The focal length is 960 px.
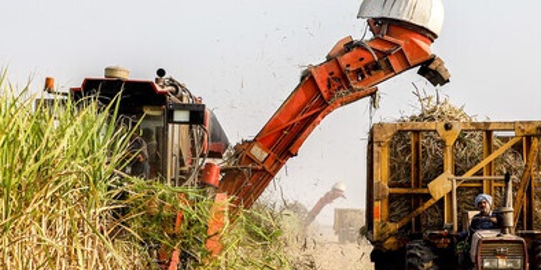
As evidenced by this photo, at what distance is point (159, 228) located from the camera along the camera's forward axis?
636 centimetres

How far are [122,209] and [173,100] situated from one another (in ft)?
10.7

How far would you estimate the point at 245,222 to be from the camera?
6.98 m

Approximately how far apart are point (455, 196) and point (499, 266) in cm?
140

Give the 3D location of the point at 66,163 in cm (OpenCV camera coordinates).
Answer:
(-115, 16, 541)

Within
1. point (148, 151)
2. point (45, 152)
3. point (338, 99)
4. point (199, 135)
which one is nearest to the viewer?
point (45, 152)

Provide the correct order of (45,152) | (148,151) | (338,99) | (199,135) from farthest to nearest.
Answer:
(338,99) → (199,135) → (148,151) → (45,152)

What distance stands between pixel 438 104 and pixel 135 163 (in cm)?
510

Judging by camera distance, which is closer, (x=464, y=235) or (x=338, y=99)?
(x=464, y=235)

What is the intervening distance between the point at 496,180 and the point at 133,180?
6.04m

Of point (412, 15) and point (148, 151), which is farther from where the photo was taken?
point (412, 15)

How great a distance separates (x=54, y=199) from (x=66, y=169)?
255mm

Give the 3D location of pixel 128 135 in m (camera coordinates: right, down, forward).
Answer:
(-0.98, 0.00, 6.59)

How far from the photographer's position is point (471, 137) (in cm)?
1157

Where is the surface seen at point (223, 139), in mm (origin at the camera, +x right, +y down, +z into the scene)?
(-616, 53, 12465)

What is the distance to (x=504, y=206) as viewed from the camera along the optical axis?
10.3 m

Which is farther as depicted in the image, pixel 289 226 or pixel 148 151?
pixel 289 226

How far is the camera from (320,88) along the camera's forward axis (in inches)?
492

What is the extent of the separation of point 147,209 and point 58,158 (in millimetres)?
1025

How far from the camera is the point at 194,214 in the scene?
21.0 ft

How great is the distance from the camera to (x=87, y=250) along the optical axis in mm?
5251

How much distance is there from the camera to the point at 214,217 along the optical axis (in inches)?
266

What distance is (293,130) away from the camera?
1268 centimetres
